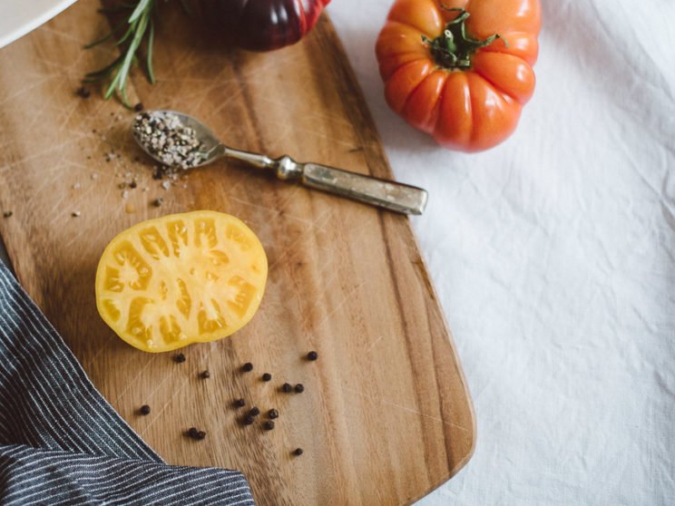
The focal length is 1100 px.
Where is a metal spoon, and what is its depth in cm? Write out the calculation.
Location: (280, 165)
Edges: (132, 129), (425, 204)
Span in the image = √((425 − 132)² + (204 − 129)²) = 302 px
Actual span ≈ 13.8 cm
Distance from the camera = focal length × actual span / span in the image = 1100 × 13.8 / 302 = 50.3 cm
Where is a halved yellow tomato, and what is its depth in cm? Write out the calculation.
Location: (180, 279)
Edges: (97, 304), (264, 257)
Span in the image = √((264 − 97)² + (304 − 257)²) = 173 px
Actual span ≈ 7.5 cm
Distance from the camera = focal length × actual span / span in the image = 1100 × 7.5 / 173 = 47.7 cm
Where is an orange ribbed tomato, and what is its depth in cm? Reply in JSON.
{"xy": [463, 52], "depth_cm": 49.6}
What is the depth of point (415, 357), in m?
0.491
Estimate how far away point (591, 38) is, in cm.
54.6
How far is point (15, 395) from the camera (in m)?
0.481
